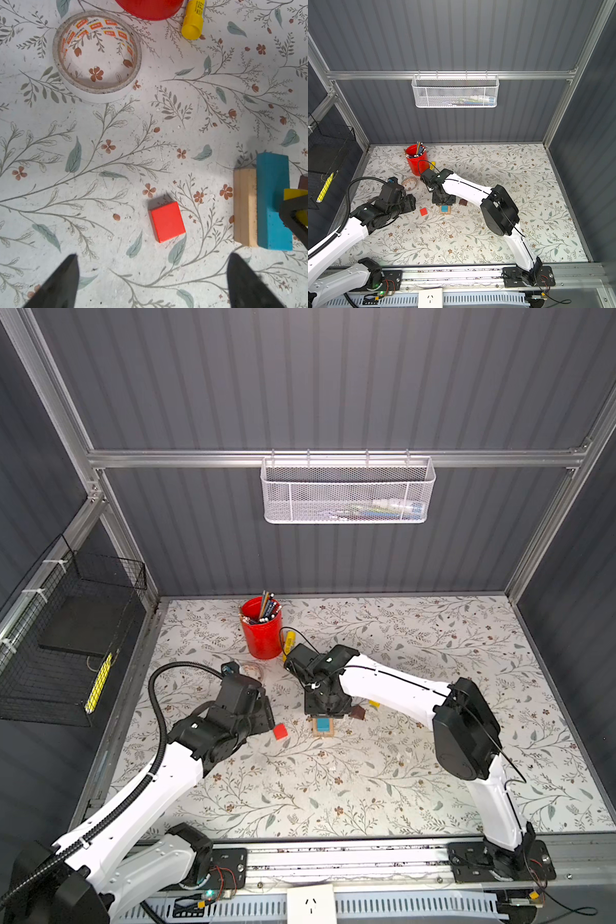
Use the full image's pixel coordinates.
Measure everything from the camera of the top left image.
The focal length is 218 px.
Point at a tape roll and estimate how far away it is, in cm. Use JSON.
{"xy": [97, 56], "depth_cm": 25.3}
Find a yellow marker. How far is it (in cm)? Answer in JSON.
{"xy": [196, 2], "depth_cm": 27.2}
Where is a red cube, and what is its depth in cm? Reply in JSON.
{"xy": [167, 221], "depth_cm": 22.0}
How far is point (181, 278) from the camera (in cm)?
22.7
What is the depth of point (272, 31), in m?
0.327
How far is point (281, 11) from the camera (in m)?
0.339
